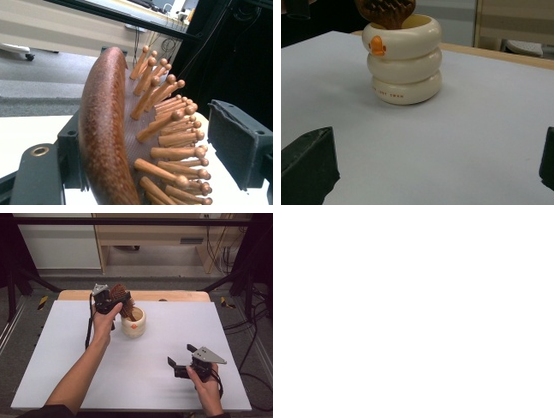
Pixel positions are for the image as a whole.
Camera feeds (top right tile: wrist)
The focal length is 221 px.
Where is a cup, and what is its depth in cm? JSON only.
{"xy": [405, 61], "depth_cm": 26.5}
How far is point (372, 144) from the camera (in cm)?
24.6
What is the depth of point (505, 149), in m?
0.23
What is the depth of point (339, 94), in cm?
34.2
